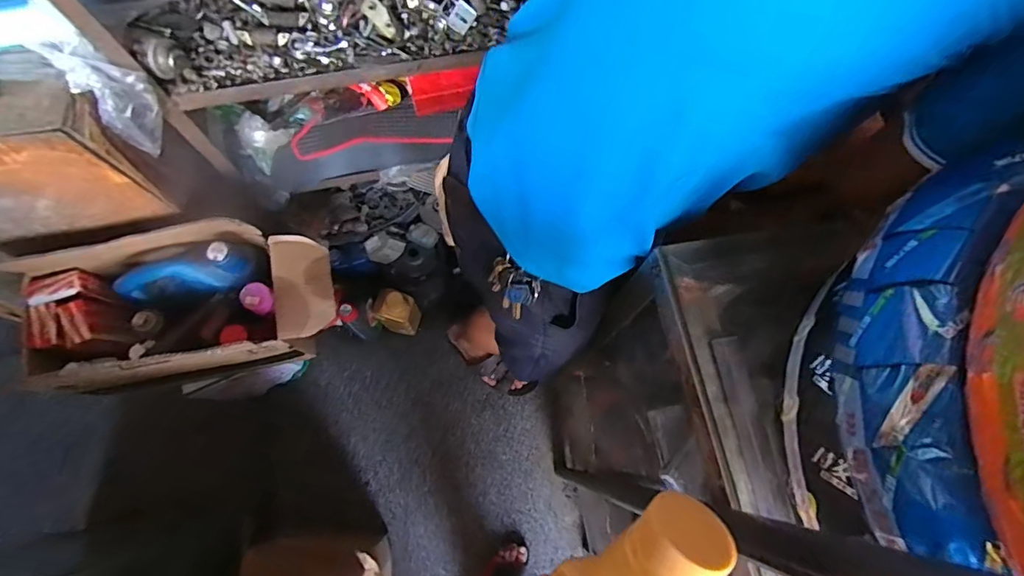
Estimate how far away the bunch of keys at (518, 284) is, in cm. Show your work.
Endpoints: (494, 261), (538, 298)
Actual span ≈ 6.2 cm
Span in the image = √((538 - 494)² + (298 - 261)²) = 57 px
Focal length ≈ 480 px
Depth = focal length · actual span / span in the image = 480 · 6.2 / 57 = 52.2 cm
